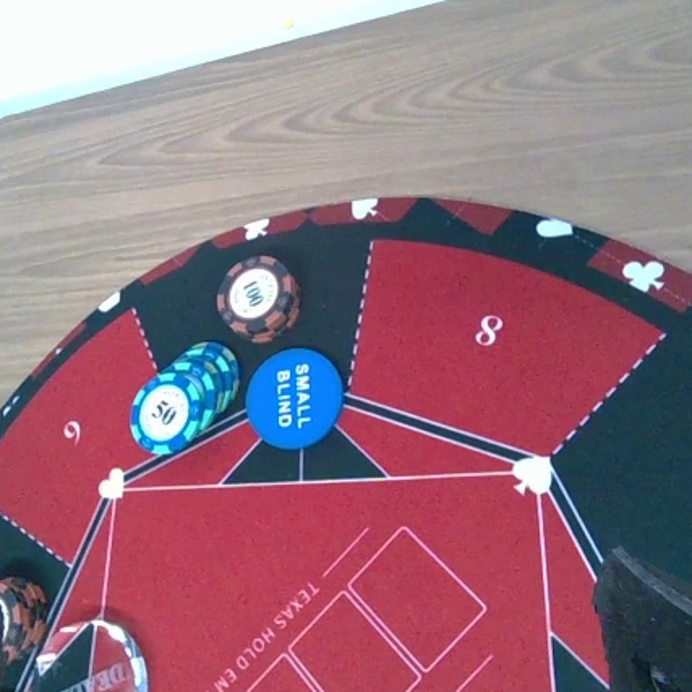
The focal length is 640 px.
> How far does the arm still need to advance before the fingertips are even with the blue chip at 295,394 in meters?
About 0.193 metres.
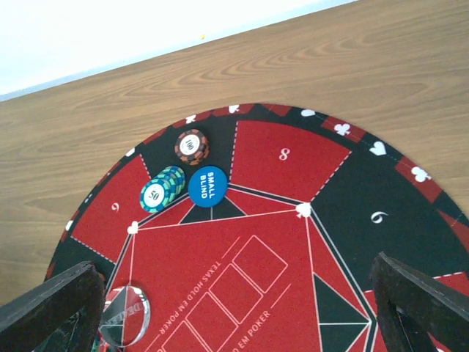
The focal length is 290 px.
> How far does the arm still need to advance before the fingertips are even with the blue chip at 209,182 in meters?
About 0.219 metres.
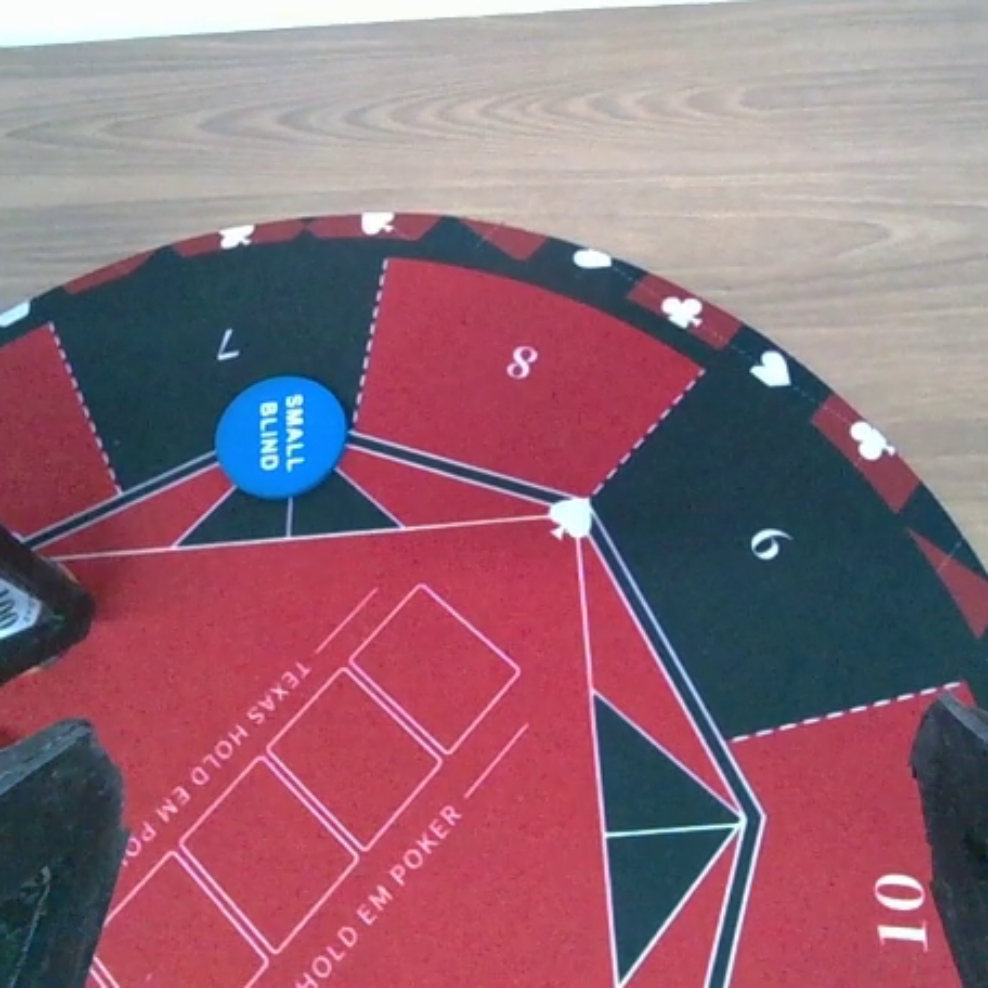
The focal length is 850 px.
> How far does the arm still need to advance before the fingertips are even with the all-in triangle at 651,791 in meters?
About 0.117 metres.
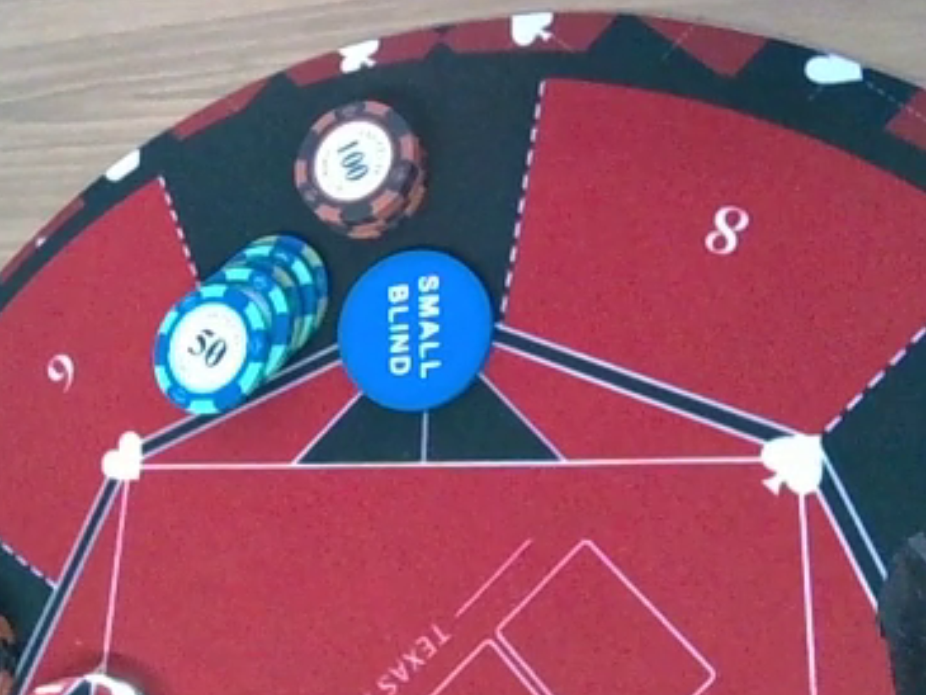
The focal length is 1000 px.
> How far does the arm still need to advance before the fingertips are even with the blue chip at 417,315 in meters?
About 0.188 metres.
